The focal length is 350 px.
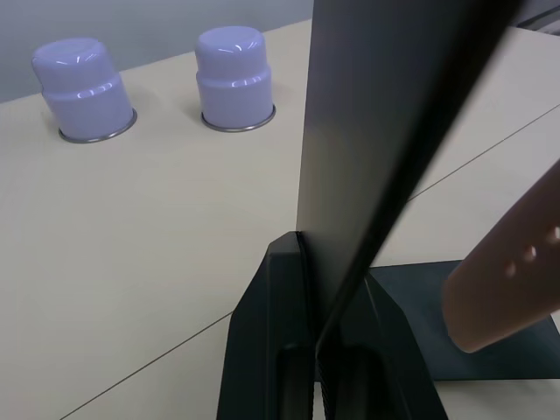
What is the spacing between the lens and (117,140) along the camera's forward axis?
0.320 meters

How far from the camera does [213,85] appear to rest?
1.003ft

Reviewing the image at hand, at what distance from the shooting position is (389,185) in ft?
0.141

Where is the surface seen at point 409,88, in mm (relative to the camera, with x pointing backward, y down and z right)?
(-38, -14, 15)

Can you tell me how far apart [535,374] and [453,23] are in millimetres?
175

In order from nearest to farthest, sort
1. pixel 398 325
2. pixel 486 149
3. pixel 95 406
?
pixel 398 325 < pixel 95 406 < pixel 486 149

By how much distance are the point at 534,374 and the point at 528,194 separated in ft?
0.310

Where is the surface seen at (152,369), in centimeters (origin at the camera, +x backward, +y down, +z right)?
(-16.4, 7.6, -6.0)

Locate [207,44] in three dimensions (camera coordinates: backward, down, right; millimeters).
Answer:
(-293, -143, -61)

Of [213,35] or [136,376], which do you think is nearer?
[136,376]

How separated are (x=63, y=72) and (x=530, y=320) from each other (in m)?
0.354

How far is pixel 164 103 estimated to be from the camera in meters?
0.367

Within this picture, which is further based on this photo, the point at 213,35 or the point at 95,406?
the point at 213,35

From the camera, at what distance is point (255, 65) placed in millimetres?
293

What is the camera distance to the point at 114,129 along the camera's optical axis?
324 millimetres

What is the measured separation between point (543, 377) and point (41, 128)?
43.9 cm

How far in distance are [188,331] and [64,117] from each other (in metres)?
0.254

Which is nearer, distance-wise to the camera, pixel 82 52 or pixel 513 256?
pixel 513 256

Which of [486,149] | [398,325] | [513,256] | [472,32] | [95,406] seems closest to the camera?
[472,32]

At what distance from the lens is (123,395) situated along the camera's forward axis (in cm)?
15.6

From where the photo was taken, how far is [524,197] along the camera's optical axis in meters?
0.105

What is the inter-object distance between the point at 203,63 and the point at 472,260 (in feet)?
0.875

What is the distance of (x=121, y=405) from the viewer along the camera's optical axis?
0.154m
